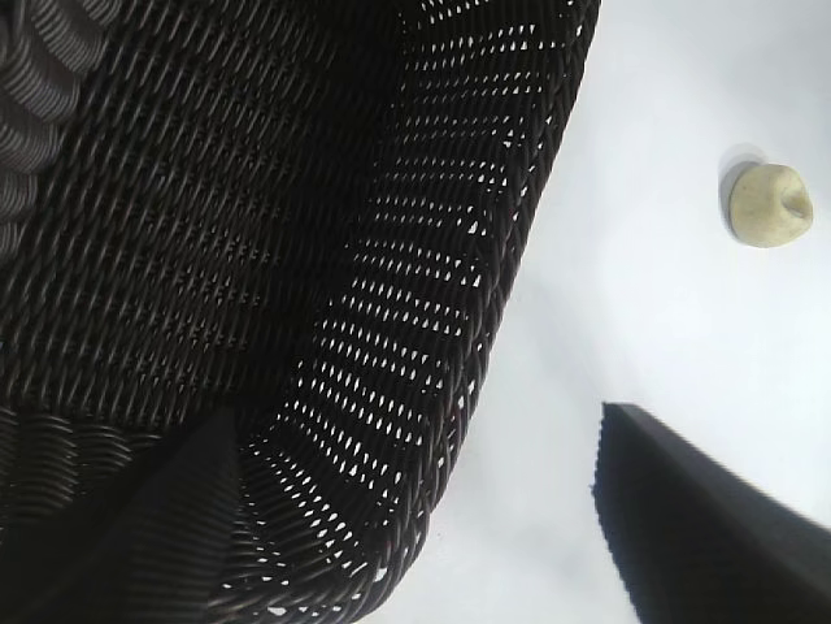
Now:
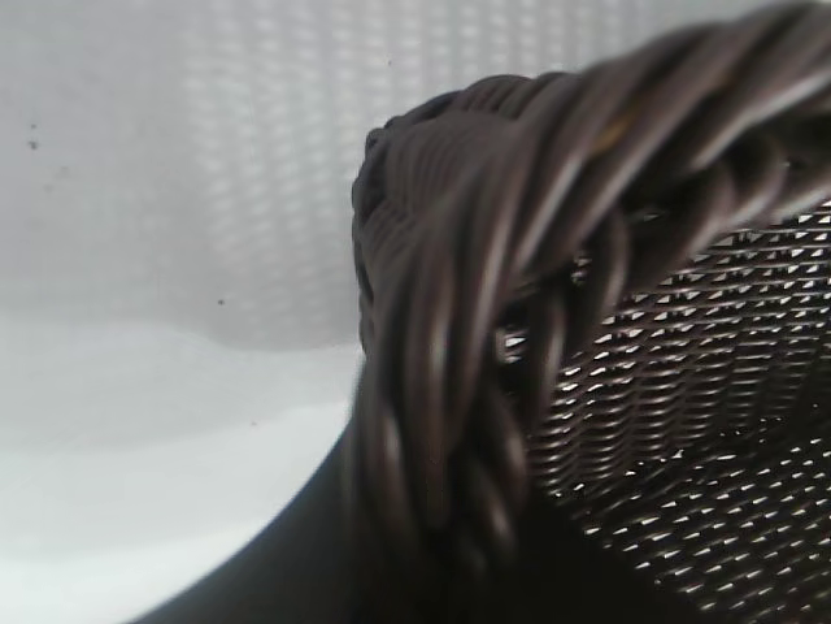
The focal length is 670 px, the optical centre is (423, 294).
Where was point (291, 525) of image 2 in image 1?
on the gripper
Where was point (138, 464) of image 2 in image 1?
out of view
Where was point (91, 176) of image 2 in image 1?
out of view
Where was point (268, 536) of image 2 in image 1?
on the gripper
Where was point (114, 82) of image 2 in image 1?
out of view
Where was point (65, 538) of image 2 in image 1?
out of view
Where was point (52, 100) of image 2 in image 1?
out of view
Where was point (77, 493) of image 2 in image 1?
out of view
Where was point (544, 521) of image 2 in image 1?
on the gripper
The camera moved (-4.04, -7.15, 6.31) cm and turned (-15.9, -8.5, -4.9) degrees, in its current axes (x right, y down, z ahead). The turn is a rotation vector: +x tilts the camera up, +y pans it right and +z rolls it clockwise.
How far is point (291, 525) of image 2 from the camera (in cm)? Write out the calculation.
Same point in image 1: it moves with the camera, so can't triangulate
Estimated depth ≈ 7.9 cm
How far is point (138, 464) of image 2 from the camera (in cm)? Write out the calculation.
Same point in image 1: out of view, so can't triangulate
Estimated depth ≈ 22.6 cm
